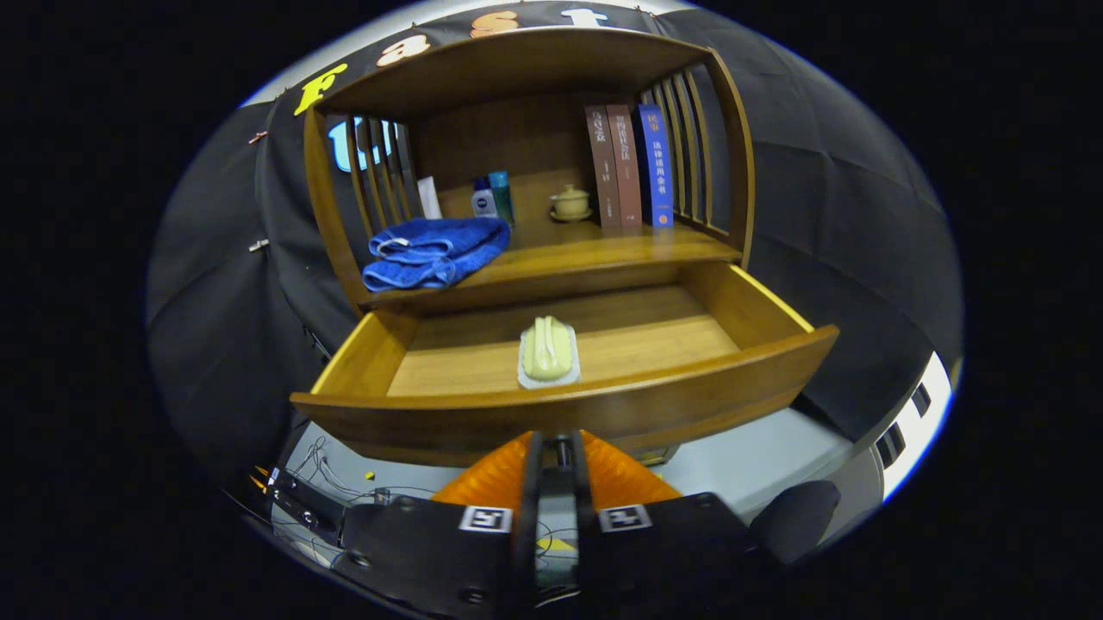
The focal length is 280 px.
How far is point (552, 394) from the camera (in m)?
0.160
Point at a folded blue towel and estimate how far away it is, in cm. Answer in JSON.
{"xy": [433, 250], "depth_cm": 33.0}
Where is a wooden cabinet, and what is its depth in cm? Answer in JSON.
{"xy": [534, 172], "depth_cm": 53.3}
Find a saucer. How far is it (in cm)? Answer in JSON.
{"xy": [570, 218], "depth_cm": 50.8}
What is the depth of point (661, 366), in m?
0.318
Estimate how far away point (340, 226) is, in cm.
26.8
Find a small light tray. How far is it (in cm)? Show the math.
Location: (527, 375)
Endpoints: (519, 355), (576, 347)
Span in pixels = sqrt((576 - 519)**2 + (355 - 347)**2) = 58 px
Actual span ~ 6.7 cm
Distance from the camera = focal length * actual span / span in pixels = 280 * 6.7 / 58 = 32.3 cm
